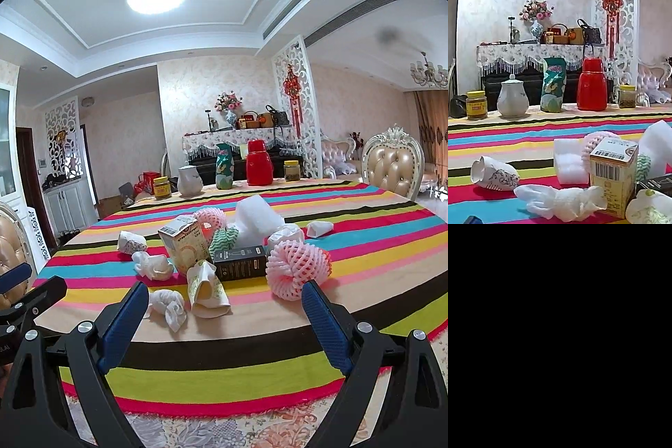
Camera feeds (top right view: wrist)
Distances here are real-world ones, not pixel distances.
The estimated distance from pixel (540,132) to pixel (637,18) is 2.3 m.
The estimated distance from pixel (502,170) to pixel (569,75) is 2.6 m.
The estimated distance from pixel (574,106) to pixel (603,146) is 0.9 m.
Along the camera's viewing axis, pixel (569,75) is 3.0 m out.
